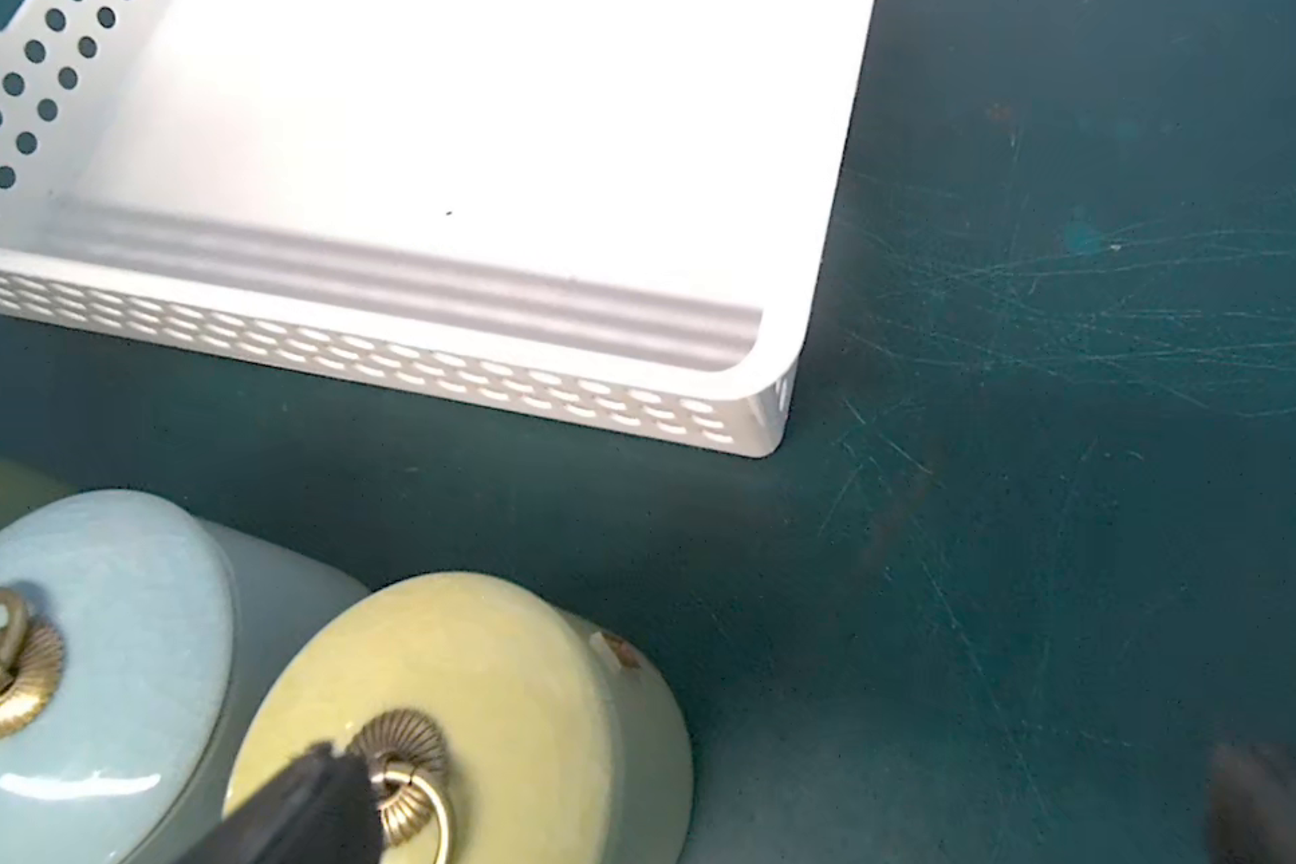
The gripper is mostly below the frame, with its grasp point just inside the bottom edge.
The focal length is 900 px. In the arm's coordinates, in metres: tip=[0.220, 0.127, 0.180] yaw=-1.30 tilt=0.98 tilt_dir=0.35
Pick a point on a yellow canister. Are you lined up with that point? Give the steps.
Yellow canister: at (520, 726)
Where the gripper would land if lowered vertically: (850, 838)
Offset right in the picture ≈ -0.061 m
Offset up in the picture ≈ 0.017 m
Picture right, in the arm's axes = (cos(yaw), sin(yaw)) = (cos(-1.30), sin(-1.30)) = (0.267, -0.964)
Picture up, in the arm's axes = (-sin(yaw), cos(yaw)) = (0.964, 0.267)
Move = offset right * picture right + offset up * picture up = -0.061 * (0.267, -0.964) + 0.017 * (0.964, 0.267) = (0.000, 0.063) m
New position = tip + move = (0.220, 0.127) + (0.000, 0.063) = (0.220, 0.190) m
Length of the move = sqrt(0.000^2 + 0.063^2) = 0.063 m
Lined up (within 0.02 m)? 0.063 >= 0.02, so no
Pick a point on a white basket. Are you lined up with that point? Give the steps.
White basket: at (404, 106)
Where the gripper would land if lowered vertically: (850, 838)
Offset right in the picture ≈ -0.175 m
Offset up in the picture ≈ 0.247 m
Picture right, in the arm's axes = (cos(yaw), sin(yaw)) = (cos(-1.30), sin(-1.30)) = (0.267, -0.964)
Picture up, in the arm's axes = (-sin(yaw), cos(yaw)) = (0.964, 0.267)
Move = offset right * picture right + offset up * picture up = -0.175 * (0.267, -0.964) + 0.247 * (0.964, 0.267) = (0.191, 0.235) m
New position = tip + move = (0.220, 0.127) + (0.191, 0.235) = (0.411, 0.362) m
Length of the move = sqrt(0.191^2 + 0.235^2) = 0.303 m
Lined up (within 0.02 m)? 0.303 >= 0.02, so no
